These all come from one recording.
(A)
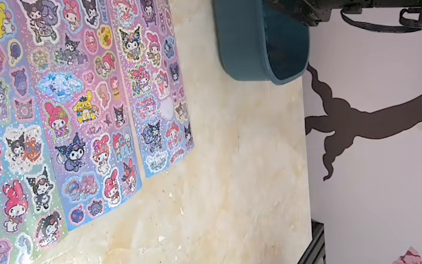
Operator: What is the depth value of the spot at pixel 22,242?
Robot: Around 0.206m
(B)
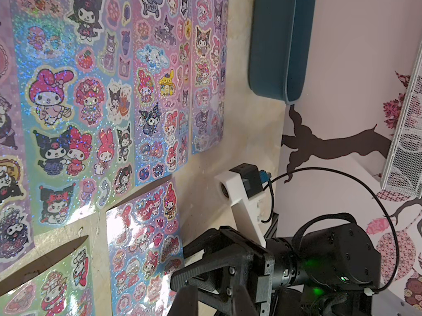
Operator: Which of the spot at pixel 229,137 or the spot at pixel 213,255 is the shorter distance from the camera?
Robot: The spot at pixel 213,255
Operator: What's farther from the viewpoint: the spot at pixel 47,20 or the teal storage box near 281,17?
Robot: The teal storage box near 281,17
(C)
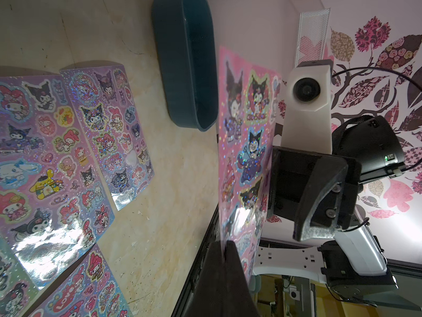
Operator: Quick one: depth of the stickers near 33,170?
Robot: Around 0.158m
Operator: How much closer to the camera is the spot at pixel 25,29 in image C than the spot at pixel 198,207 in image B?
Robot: 0.218m
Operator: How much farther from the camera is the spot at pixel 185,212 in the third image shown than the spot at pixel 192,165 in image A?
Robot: 0.063m
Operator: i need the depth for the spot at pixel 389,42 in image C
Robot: Around 0.492m
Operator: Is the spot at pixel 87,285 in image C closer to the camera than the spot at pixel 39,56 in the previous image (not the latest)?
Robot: No
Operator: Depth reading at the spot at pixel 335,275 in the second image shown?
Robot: Around 0.302m
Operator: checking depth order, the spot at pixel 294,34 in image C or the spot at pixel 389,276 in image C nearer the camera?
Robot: The spot at pixel 389,276 in image C
